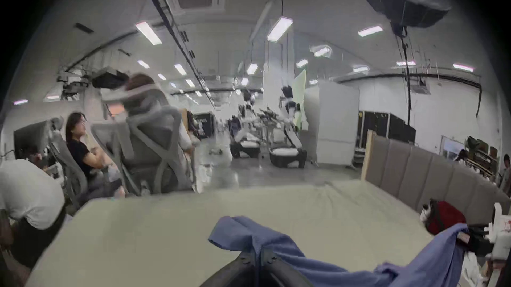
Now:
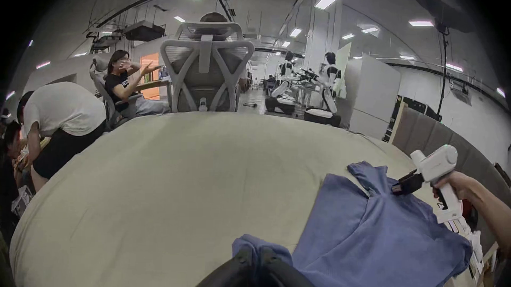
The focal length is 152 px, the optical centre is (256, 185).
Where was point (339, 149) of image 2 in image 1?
[303, 238]
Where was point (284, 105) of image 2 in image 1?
[248, 149]
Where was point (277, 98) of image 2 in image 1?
[241, 142]
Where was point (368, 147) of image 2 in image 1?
[339, 209]
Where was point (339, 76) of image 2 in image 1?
[298, 109]
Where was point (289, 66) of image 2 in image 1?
[248, 107]
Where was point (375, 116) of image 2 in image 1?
[340, 140]
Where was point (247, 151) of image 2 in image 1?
[188, 286]
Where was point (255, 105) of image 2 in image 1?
[220, 152]
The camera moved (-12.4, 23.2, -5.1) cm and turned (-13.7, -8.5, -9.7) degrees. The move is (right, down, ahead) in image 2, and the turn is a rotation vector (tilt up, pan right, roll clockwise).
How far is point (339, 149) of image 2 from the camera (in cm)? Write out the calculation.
Match in image 1: (303, 238)
Lens distortion: too large to triangulate
Depth ≈ 52.1 cm
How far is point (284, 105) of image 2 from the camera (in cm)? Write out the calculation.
Match in image 1: (248, 149)
Lens distortion: too large to triangulate
Depth ≈ 308.6 cm
